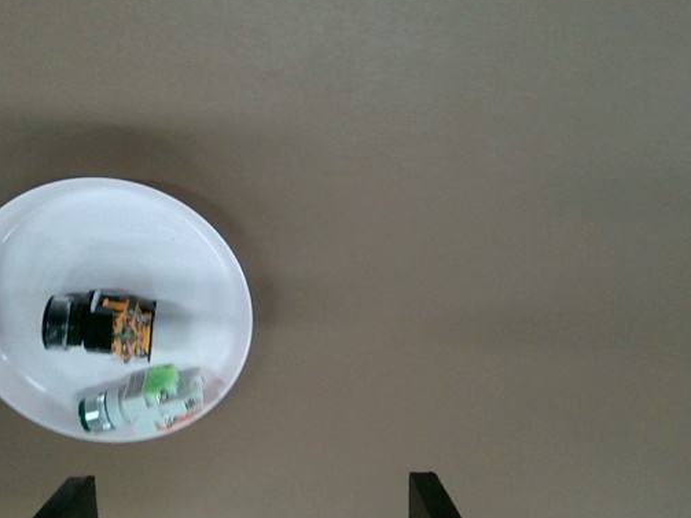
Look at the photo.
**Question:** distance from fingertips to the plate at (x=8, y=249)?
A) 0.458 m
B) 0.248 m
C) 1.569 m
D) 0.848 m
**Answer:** B

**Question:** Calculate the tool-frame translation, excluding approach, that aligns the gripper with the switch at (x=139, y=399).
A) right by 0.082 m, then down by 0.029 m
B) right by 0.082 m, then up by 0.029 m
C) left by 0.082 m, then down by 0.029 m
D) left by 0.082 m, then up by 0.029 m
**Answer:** C

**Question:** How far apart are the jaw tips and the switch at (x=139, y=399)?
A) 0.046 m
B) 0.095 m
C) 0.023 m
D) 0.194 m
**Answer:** D

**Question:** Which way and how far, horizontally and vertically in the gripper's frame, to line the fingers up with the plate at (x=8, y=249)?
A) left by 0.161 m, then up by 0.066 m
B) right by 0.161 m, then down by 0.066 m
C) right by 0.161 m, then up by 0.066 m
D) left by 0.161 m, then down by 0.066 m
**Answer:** A

